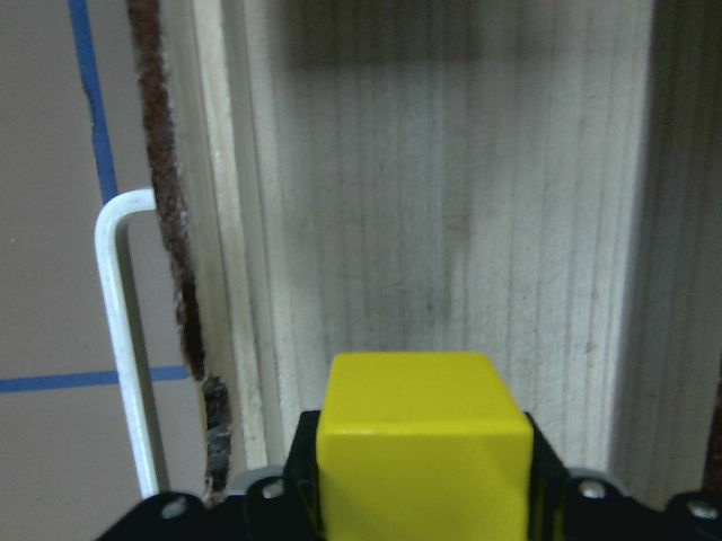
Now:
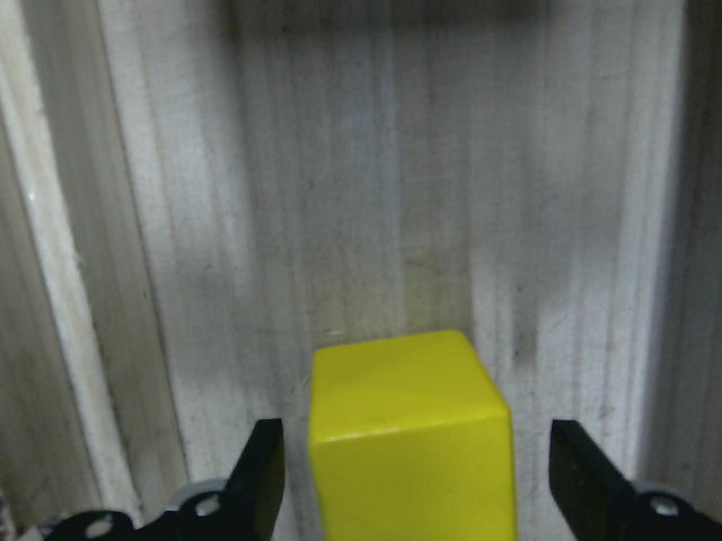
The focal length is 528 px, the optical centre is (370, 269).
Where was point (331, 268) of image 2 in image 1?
[392, 229]
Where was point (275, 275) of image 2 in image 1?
[352, 233]
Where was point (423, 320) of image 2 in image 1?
[456, 270]
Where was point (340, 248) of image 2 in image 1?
[399, 215]
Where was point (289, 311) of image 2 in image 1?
[360, 260]
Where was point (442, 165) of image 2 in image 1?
[475, 156]
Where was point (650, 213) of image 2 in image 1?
[625, 195]
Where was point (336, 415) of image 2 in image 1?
moved
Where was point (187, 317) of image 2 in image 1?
[288, 262]
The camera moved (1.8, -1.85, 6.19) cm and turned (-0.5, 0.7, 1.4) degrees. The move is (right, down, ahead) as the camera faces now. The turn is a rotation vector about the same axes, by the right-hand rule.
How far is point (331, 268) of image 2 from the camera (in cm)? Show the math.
Same point in image 1: (392, 229)
Lens distortion: small
Without the rotation = (392, 229) rotated by (0.5, -0.7, -1.4) degrees = (385, 224)
Shift in x = 385 - 331 = 54 px
Pixels from centre = 385 - 370 = 15 px
Depth = (focal length * move right - pixels from centre * move ahead) / shift = (528 * 1.8 - 15 * 6.19) / 54 = (950.4 - 92.85) / 54 = 857.55 / 54 = 15.9 cm
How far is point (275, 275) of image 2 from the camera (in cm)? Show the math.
Same point in image 1: (352, 233)
Lens distortion: small
Without the rotation = (352, 233) rotated by (0.5, -0.7, -1.4) degrees = (345, 229)
Shift in x = 345 - 275 = 70 px
Pixels from centre = 345 - 370 = -25 px
Depth = (focal length * move right - pixels from centre * move ahead) / shift = (528 * 1.8 - (-25) * 6.19) / 70 = (950.4 - (-154.75)) / 70 = 1105.15 / 70 = 15.8 cm
